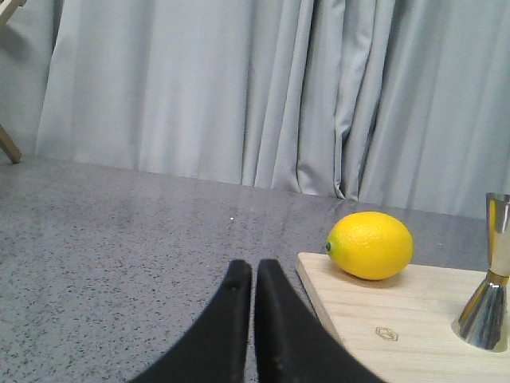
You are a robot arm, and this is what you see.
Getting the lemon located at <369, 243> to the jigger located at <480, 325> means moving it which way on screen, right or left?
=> Right.
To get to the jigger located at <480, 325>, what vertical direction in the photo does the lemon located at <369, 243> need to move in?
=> Down.
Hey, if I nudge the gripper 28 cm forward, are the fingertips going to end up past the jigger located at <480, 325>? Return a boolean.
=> True
